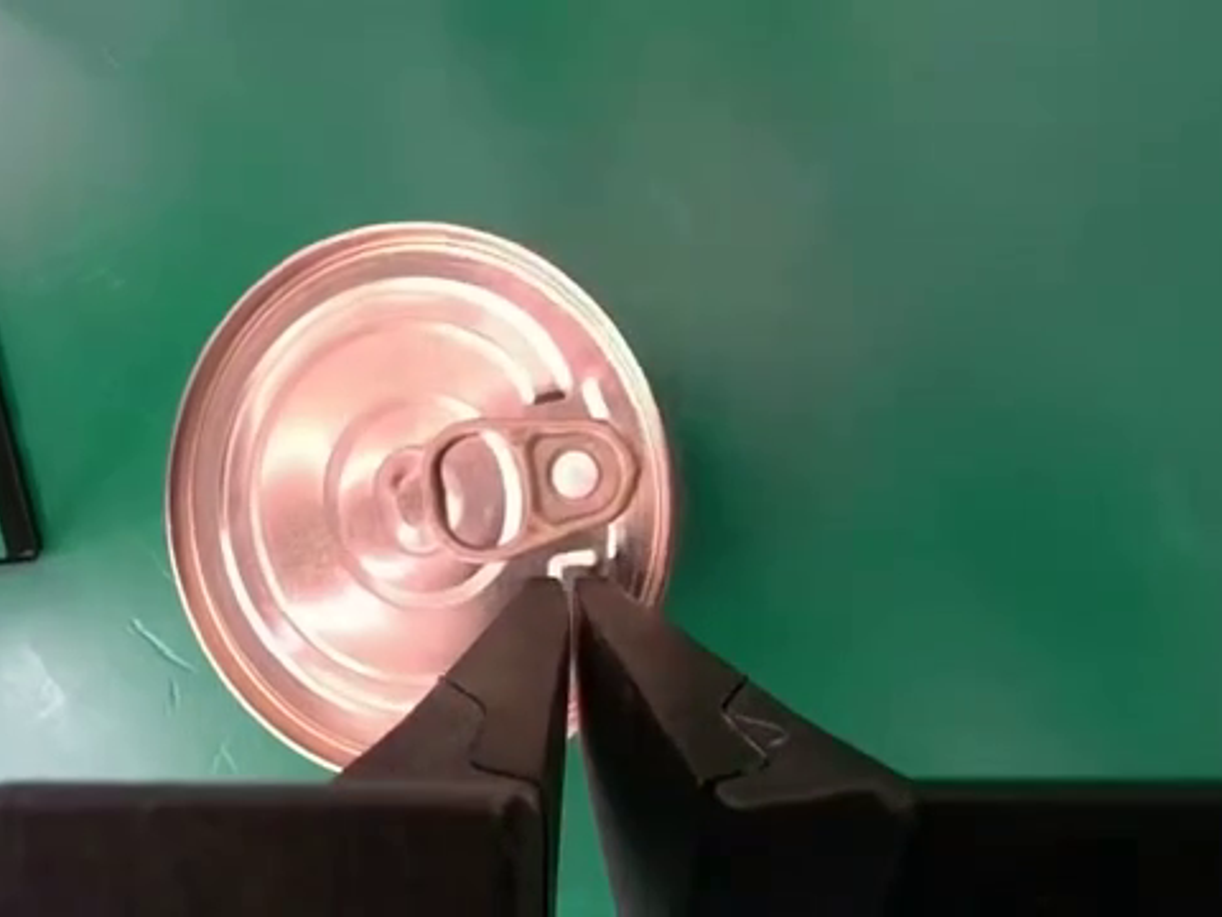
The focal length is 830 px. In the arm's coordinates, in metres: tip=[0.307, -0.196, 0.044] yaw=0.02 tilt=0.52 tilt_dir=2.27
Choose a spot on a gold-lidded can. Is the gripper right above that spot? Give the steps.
Gold-lidded can: at (418, 490)
Where the gripper would land: (635, 579)
Offset right in the image ~ -0.024 m
Offset up in the image ~ 0.016 m
Image right, in the arm's axes = (cos(yaw), sin(yaw)) = (cos(0.02), sin(0.02)) = (1.000, 0.020)
Image up, in the arm's axes = (-sin(yaw), cos(yaw)) = (-0.020, 1.000)
Move = offset right * image right + offset up * image up = -0.024 * (1.000, 0.020) + 0.016 * (-0.020, 1.000) = (-0.024, 0.016) m
Target = tip + move = (0.307, -0.196) + (-0.024, 0.016) = (0.283, -0.180) m
Distance to move = sqrt((-0.024)**2 + 0.016**2) = 0.029 m
Lined up (within 0.02 m)? 0.029 >= 0.02, so no
